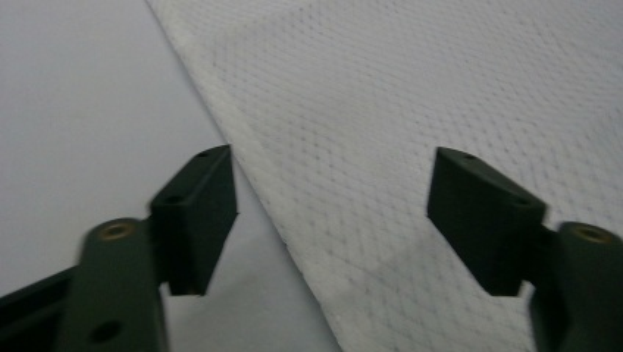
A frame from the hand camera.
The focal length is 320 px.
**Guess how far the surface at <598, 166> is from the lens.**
14.8 cm.

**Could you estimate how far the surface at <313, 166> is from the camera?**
15.1 cm.

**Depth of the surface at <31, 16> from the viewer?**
21.7 cm.

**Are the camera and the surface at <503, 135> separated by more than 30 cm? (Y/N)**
N.

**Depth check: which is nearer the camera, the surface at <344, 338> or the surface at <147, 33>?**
The surface at <344, 338>.

